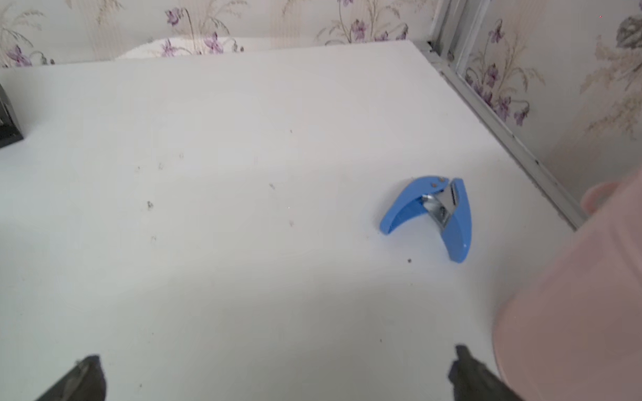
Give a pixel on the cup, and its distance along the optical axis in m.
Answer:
(637, 341), 0.143 m

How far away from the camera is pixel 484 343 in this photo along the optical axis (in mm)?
217

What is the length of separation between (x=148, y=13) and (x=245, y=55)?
12.8cm

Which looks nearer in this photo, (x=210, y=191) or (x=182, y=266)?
(x=182, y=266)

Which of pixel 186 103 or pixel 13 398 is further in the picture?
pixel 186 103

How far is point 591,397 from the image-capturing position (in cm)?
16.4

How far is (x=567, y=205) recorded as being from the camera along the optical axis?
0.967ft

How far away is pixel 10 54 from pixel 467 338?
20.88 inches

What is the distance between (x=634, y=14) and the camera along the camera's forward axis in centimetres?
30.8

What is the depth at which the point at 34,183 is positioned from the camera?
0.786 ft

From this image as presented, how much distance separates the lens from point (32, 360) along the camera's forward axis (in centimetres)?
16.8

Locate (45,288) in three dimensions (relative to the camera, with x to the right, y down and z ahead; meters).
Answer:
(-0.165, 0.049, 0.193)

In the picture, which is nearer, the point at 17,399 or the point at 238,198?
the point at 17,399

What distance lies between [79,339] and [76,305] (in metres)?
0.02

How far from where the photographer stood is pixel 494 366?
209 millimetres

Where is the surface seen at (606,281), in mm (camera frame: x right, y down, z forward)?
(105, 28, 153)

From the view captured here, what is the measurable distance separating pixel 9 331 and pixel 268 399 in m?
0.15

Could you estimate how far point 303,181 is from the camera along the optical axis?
0.28m
